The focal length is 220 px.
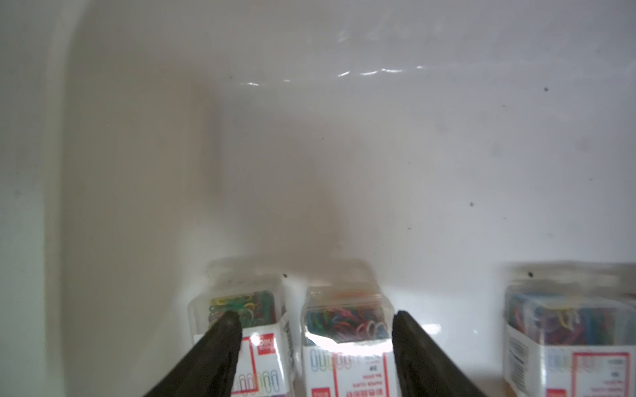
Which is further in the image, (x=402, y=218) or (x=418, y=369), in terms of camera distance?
(x=402, y=218)

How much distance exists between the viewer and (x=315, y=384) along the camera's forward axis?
0.12 m

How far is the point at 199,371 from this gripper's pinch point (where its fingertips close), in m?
0.05

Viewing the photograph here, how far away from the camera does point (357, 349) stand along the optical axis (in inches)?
4.64

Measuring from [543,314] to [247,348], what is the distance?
163mm

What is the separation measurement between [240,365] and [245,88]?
15.1 centimetres

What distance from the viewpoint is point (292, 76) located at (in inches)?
5.46

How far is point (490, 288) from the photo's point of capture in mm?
137

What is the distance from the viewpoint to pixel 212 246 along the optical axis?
144 millimetres

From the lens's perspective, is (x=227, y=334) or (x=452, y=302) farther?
(x=452, y=302)

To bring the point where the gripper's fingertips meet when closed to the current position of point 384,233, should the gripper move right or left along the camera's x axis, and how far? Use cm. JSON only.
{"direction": "right", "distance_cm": 4.2}

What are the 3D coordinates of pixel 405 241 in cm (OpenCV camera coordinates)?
(5.5, 2.6, 13.8)

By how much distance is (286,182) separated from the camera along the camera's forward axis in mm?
141

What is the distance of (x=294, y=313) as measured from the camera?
0.467 ft

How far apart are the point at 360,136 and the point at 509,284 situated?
4.95 inches

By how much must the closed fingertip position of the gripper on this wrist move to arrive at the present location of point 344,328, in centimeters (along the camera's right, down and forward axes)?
(1.4, 1.7, 2.7)

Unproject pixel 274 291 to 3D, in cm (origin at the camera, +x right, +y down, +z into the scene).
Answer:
(-2.5, 5.1, 12.9)

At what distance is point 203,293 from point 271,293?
0.174ft

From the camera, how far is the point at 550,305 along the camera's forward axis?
0.12 meters

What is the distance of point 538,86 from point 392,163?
95 mm

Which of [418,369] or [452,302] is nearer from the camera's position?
[418,369]

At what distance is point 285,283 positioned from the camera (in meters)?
0.14

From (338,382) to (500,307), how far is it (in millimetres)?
108

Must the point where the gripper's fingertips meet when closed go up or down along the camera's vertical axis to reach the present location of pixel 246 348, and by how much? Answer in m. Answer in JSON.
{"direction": "down", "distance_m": 0.026}

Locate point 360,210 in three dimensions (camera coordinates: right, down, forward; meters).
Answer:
(0.027, 0.008, 0.140)
